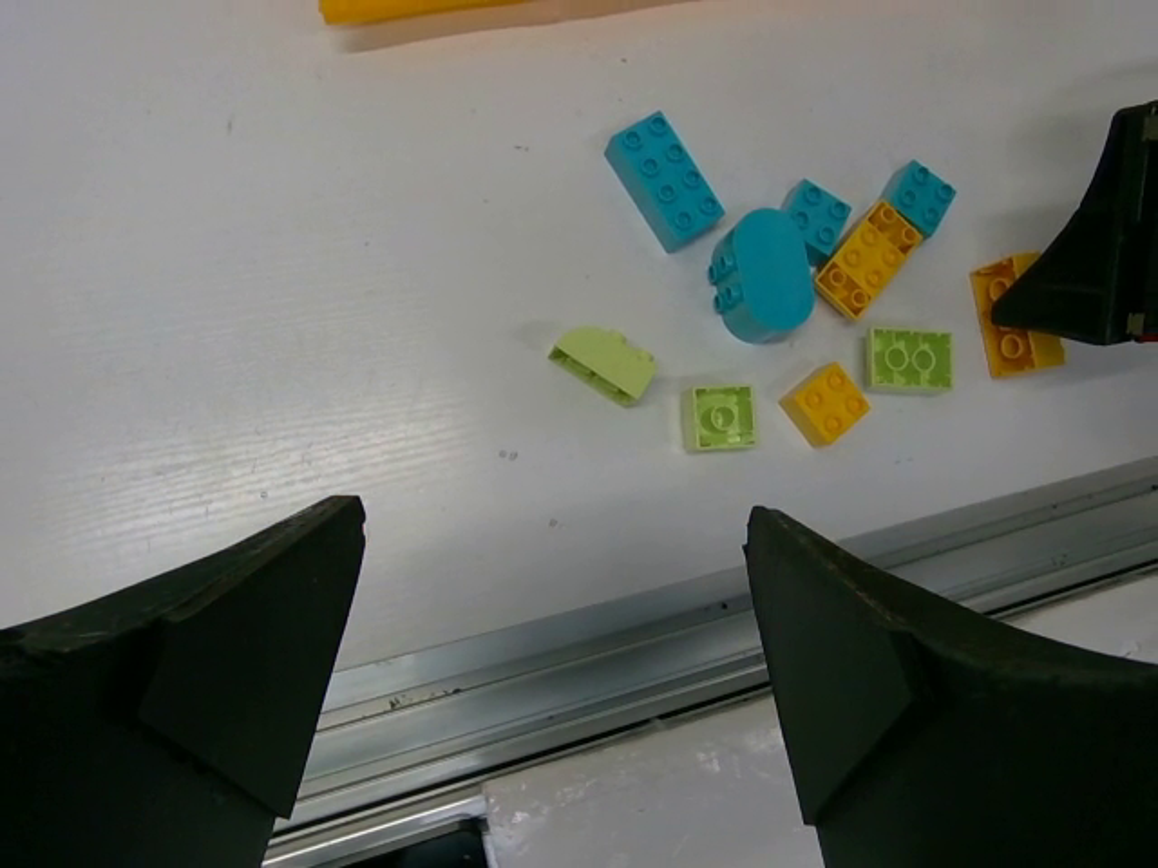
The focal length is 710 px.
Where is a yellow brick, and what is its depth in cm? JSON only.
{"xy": [825, 405], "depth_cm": 36.6}
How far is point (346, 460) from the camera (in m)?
0.341
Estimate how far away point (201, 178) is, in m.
0.340
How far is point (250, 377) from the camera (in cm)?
33.7
